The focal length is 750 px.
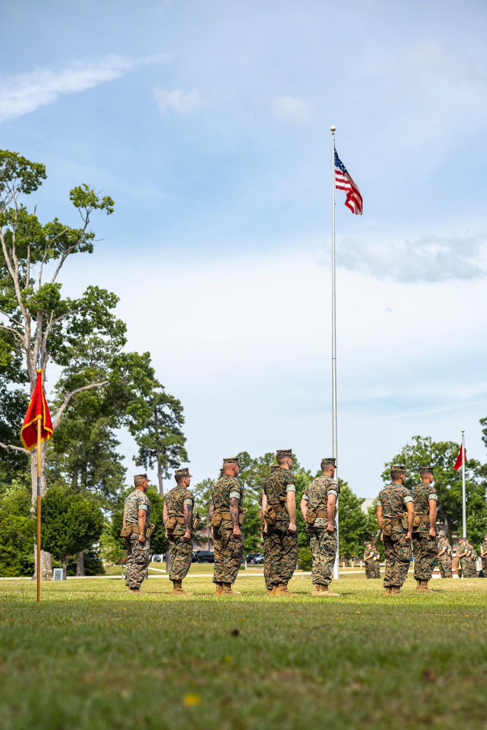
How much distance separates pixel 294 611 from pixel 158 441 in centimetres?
6481

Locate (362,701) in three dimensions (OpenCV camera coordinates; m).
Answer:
(0.63, 1.80, 4.01)

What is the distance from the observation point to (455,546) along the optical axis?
7988 centimetres

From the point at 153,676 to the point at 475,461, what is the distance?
210 ft

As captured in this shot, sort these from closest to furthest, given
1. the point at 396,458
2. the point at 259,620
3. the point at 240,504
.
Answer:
the point at 259,620
the point at 240,504
the point at 396,458

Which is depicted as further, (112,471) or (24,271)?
(112,471)

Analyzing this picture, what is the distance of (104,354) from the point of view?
65.6 m

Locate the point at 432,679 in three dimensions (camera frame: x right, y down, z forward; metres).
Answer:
(1.15, 1.91, 4.55)

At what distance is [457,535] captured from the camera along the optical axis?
6594cm

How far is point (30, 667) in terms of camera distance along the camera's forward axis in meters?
4.78

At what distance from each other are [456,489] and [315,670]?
59219mm

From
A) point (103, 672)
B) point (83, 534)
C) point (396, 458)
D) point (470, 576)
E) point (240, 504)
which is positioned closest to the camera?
point (103, 672)

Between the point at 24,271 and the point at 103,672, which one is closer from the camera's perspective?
the point at 103,672

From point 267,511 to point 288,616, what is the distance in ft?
17.0

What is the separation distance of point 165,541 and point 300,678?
43.5m

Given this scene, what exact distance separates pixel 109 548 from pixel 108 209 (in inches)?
1007

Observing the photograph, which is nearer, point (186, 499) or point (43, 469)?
point (186, 499)

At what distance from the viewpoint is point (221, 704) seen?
3.88 m

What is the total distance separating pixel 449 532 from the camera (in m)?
64.4

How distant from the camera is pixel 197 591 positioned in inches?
638

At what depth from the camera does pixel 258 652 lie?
539 cm

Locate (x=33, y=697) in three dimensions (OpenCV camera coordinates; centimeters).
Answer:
(-108, 171, 384)

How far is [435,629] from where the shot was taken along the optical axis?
7.26 metres
